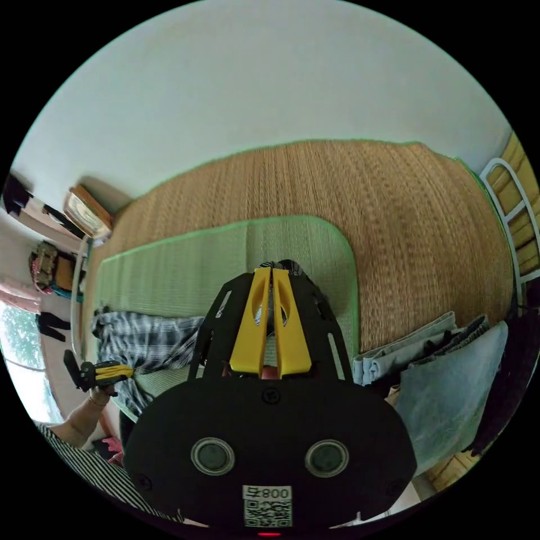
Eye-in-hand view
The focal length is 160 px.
Q: What is the true 3D distance from the spot at pixel (372,310) to the spot at pixel (153,301)?
A: 56.2 cm.
Q: I need the depth offset of the spot at pixel (161,187) relative to the spot at pixel (366,148), please.
A: 17.4 cm.
Q: From the camera's point of view, is the spot at pixel (372,310) or the spot at pixel (385,385) farther away?
A: The spot at pixel (372,310).
Q: I'm wondering how far the spot at pixel (161,187) is from the spot at pixel (385,324).
A: 86.4 cm.
Q: Guess how far the spot at pixel (153,301) is from the lens.
A: 39.2 cm.
